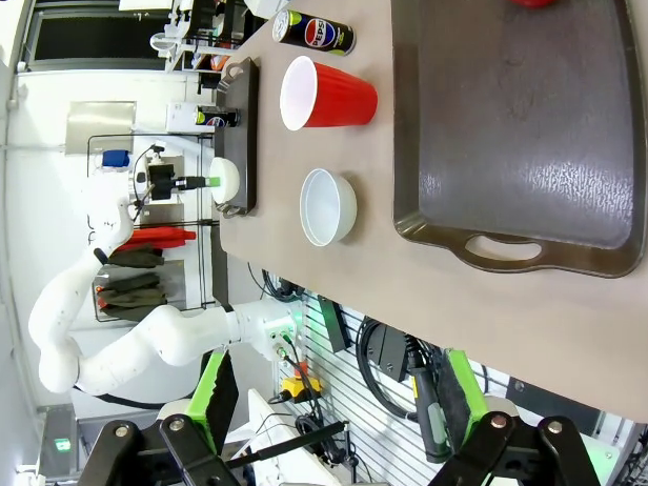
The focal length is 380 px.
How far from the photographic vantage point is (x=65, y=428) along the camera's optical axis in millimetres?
2558

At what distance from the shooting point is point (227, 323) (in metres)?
1.00

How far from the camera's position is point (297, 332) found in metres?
1.04

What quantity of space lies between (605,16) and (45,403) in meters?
4.75

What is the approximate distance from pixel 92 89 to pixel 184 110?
958 mm

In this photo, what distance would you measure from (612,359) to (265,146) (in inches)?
29.64

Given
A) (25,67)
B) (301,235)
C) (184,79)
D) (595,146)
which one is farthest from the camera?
(184,79)

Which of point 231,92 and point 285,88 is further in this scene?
point 231,92

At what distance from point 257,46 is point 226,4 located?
2.03 metres

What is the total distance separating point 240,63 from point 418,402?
2.781ft

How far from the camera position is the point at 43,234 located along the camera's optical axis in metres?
2.94

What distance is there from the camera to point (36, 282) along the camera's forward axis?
2954mm

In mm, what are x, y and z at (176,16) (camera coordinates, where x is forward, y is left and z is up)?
(2217, 1042, 1592)

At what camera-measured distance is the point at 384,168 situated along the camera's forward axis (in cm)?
49.5

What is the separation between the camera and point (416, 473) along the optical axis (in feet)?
2.19

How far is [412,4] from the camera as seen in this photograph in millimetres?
406

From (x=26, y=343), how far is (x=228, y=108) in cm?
367.0

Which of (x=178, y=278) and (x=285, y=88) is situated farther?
(x=178, y=278)

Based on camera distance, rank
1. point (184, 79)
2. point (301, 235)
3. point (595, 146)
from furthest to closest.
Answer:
point (184, 79) > point (301, 235) > point (595, 146)

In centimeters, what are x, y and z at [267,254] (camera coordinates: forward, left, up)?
(84.9, 12.6, -2.4)

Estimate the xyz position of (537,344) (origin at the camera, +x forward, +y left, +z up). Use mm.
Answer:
(317, -203, -96)

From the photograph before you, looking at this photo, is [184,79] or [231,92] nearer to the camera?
[231,92]

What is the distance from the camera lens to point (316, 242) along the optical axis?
569 millimetres
